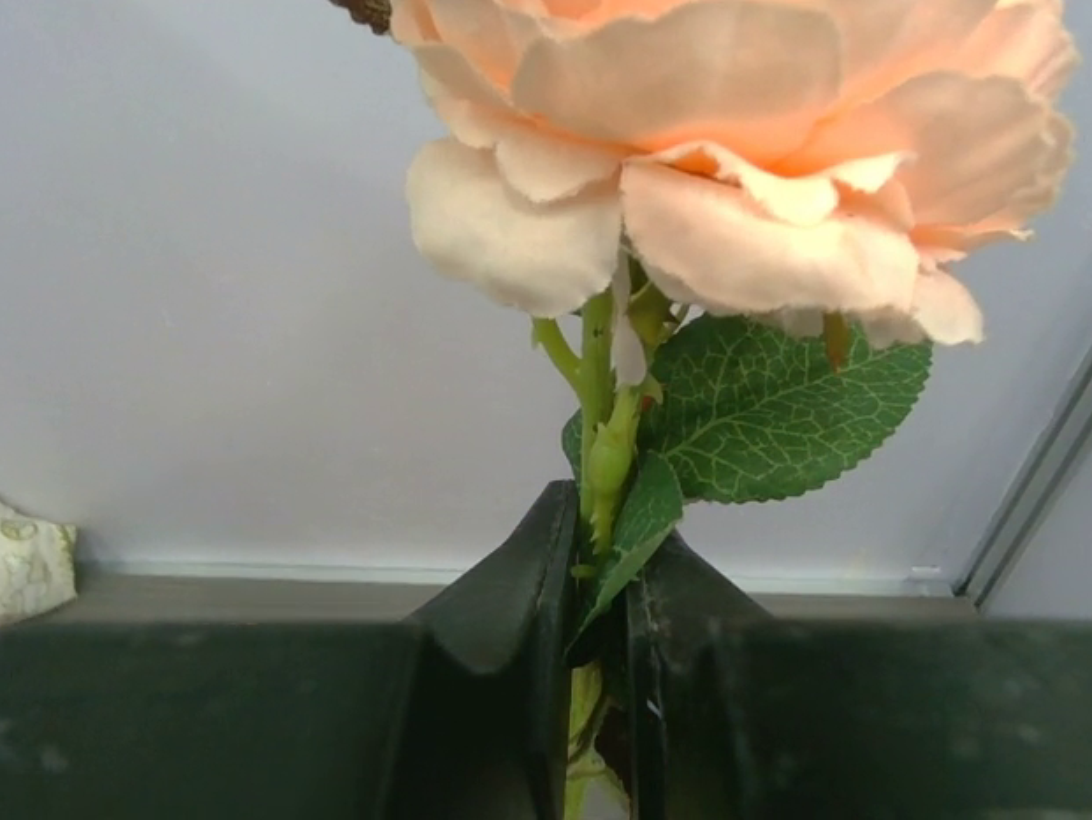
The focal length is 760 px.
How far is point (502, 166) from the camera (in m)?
0.07
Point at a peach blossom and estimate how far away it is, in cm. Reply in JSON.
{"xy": [802, 125], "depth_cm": 6.8}
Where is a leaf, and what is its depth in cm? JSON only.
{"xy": [765, 423], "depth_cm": 11.5}
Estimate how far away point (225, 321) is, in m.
0.61
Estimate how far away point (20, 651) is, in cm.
3.3
